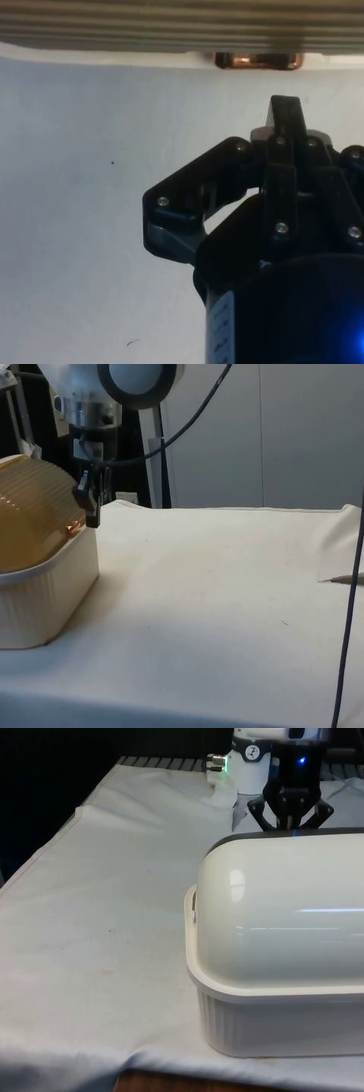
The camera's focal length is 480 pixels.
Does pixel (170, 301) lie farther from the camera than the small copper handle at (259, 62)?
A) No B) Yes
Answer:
B) Yes
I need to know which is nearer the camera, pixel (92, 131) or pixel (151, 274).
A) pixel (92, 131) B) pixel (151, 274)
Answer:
A) pixel (92, 131)
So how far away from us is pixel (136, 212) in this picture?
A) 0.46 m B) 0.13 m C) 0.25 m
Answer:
A) 0.46 m
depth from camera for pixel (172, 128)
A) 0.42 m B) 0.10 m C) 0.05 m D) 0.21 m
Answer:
A) 0.42 m
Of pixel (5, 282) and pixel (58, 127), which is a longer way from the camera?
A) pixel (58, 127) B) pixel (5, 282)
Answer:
B) pixel (5, 282)
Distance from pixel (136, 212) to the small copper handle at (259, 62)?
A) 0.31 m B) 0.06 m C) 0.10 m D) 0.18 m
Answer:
D) 0.18 m
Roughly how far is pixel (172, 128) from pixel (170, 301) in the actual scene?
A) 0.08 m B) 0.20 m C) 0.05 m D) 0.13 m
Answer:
B) 0.20 m
